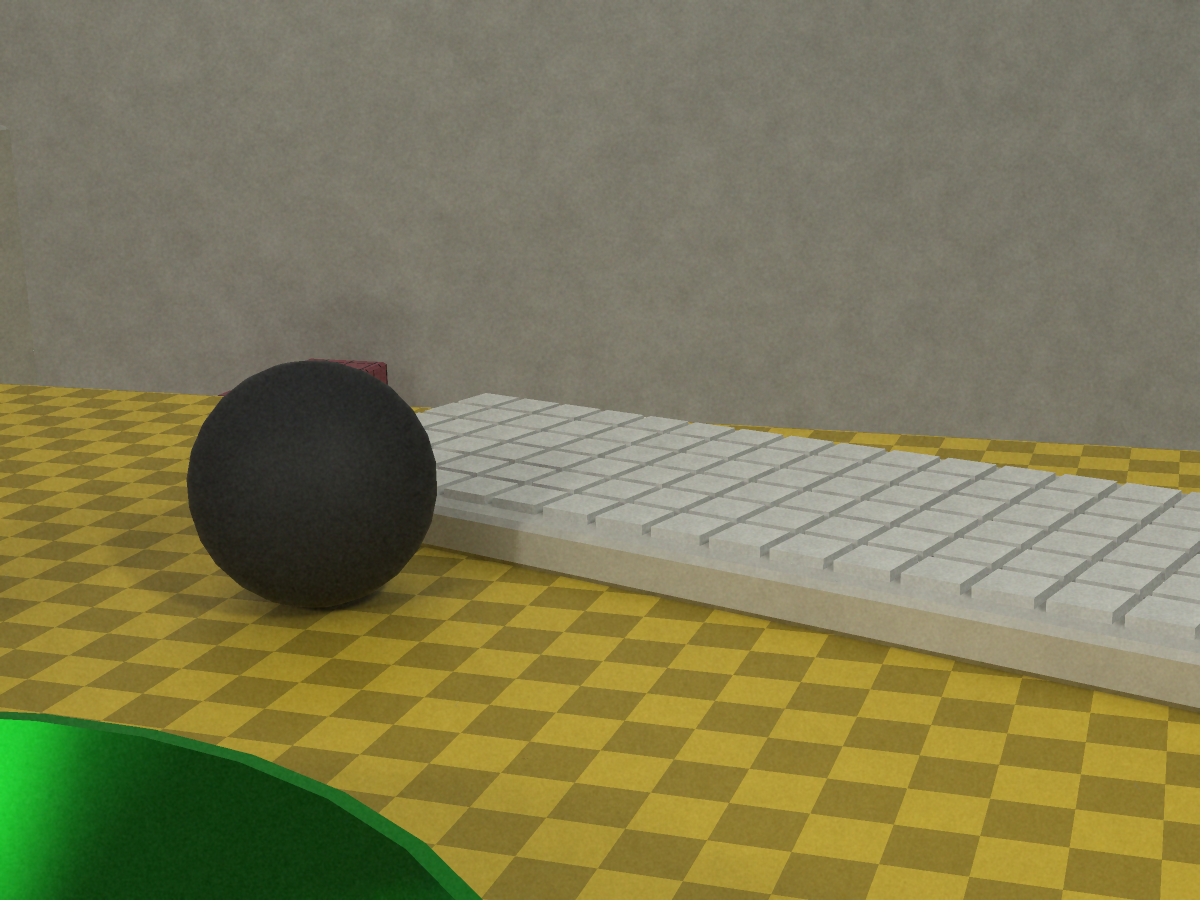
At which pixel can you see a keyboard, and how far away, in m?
(836, 538), 0.452 m

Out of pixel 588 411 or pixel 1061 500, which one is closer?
pixel 1061 500

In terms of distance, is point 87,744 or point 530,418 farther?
point 530,418

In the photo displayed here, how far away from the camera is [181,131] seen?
97.33 inches

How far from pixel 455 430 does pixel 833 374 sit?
206.1 cm

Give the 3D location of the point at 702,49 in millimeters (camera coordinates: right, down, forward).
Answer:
(151, -590, 2469)

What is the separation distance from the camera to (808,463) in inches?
20.71

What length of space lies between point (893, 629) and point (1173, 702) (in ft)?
0.227

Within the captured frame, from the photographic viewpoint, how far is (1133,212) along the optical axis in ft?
8.367

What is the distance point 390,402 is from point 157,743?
0.619 ft

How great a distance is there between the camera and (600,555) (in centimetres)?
46.5

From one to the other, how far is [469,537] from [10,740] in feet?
0.754

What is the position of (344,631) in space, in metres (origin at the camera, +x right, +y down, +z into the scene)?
(-0.067, 0.047, 0.438)

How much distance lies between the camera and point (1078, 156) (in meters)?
2.527

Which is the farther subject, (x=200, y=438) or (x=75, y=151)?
(x=75, y=151)

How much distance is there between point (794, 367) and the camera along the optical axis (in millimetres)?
2592

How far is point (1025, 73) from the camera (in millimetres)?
2493

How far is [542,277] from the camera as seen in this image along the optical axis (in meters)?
2.544
